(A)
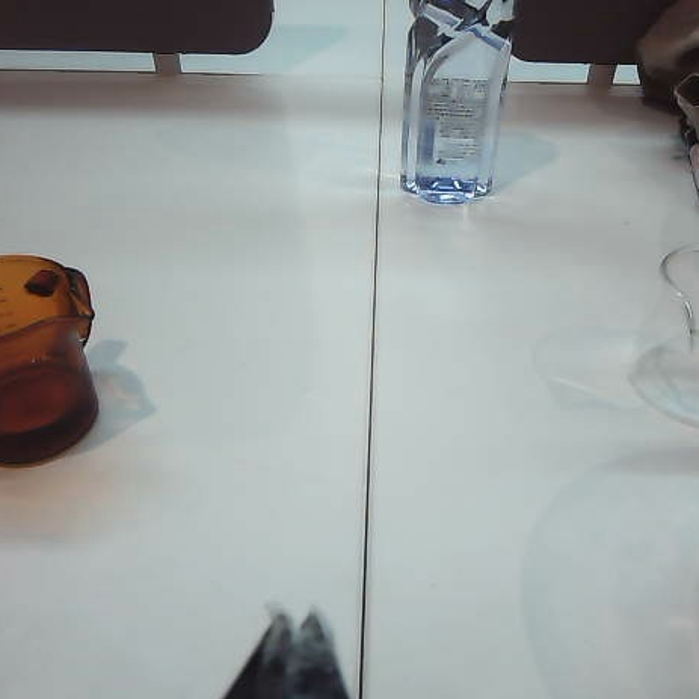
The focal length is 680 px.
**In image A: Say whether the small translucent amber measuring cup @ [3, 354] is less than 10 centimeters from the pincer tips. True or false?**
False.

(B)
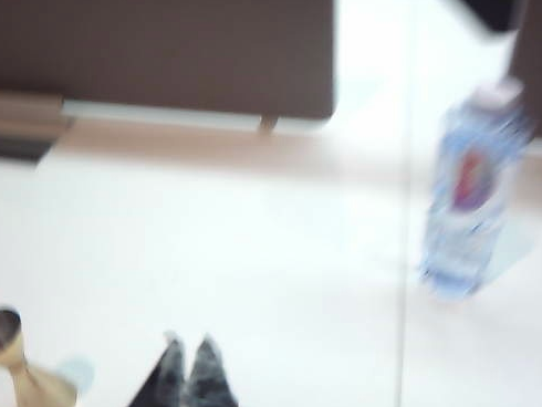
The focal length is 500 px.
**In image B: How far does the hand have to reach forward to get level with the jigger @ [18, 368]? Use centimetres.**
18.7 centimeters.

